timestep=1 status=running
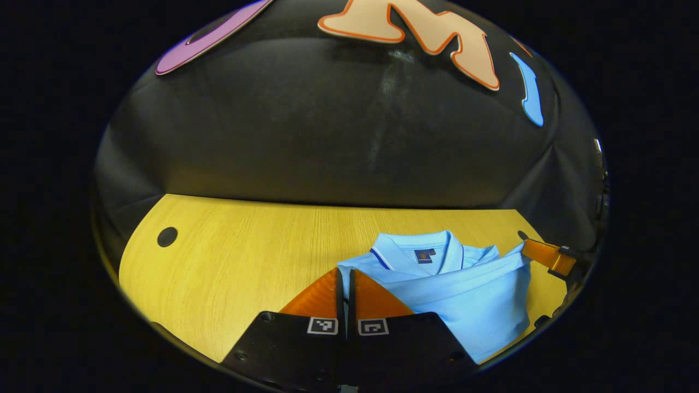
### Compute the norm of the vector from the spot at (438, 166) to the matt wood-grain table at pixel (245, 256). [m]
0.335 meters

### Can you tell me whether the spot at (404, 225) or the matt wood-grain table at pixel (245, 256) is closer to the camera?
the matt wood-grain table at pixel (245, 256)

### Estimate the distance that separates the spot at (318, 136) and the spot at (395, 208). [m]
0.208 meters

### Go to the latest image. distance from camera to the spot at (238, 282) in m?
0.155 meters

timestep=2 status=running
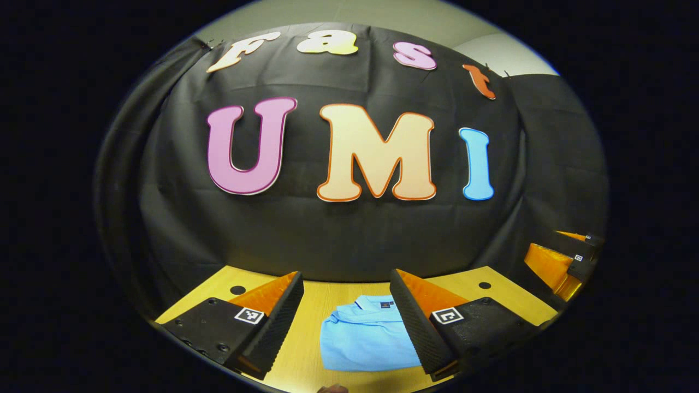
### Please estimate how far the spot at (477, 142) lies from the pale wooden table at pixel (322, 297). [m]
0.734 meters

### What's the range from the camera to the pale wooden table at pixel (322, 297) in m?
0.418 meters

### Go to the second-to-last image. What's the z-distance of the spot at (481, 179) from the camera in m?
0.291 meters

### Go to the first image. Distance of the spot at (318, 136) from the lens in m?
0.214 meters

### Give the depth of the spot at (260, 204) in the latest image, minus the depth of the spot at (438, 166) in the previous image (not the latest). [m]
0.161 meters

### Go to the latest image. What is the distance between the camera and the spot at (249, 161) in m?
0.407 meters

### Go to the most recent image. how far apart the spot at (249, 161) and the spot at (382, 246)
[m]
0.461 meters

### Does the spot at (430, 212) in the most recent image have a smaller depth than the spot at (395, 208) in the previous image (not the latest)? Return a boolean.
false

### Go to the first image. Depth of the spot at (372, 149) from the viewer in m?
0.239 meters

